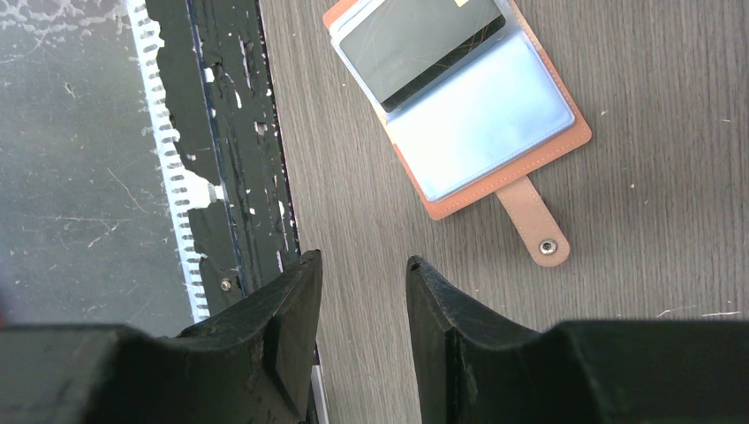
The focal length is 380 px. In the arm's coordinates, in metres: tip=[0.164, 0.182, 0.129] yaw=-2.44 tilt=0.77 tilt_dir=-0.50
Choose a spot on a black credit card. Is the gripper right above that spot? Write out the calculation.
Black credit card: pixel (417, 34)
Spot straight below the gripper: (423, 215)
Offset right in the image ≈ -0.002 m
Offset up in the image ≈ 0.111 m
Image right, in the arm's axes = (cos(yaw), sin(yaw)) = (cos(-2.44), sin(-2.44)) = (-0.764, -0.645)
Image up, in the arm's axes = (-sin(yaw), cos(yaw)) = (0.645, -0.764)
Move = offset right × image right + offset up × image up = -0.002 × (-0.764, -0.645) + 0.111 × (0.645, -0.764) = (0.073, -0.084) m
New position = tip + move = (0.164, 0.182) + (0.073, -0.084) = (0.237, 0.098) m
Length of the move = √(0.073² + (-0.084)²) = 0.111 m
Lined up (within 0.02 m)? 0.111 ≥ 0.02, so no
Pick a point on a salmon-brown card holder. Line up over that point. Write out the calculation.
Salmon-brown card holder: pixel (453, 71)
Spot straight below the gripper: (423, 215)
Offset right in the image ≈ 0.019 m
Offset up in the image ≈ 0.091 m
Image right, in the arm's axes = (cos(yaw), sin(yaw)) = (cos(-2.44), sin(-2.44)) = (-0.764, -0.645)
Image up, in the arm's axes = (-sin(yaw), cos(yaw)) = (0.645, -0.764)
Move = offset right × image right + offset up × image up = 0.019 × (-0.764, -0.645) + 0.091 × (0.645, -0.764) = (0.044, -0.082) m
New position = tip + move = (0.164, 0.182) + (0.044, -0.082) = (0.208, 0.100) m
Length of the move = √(0.044² + (-0.082)²) = 0.093 m
Already lined up (within 0.02 m)? 0.093 ≥ 0.02, so no
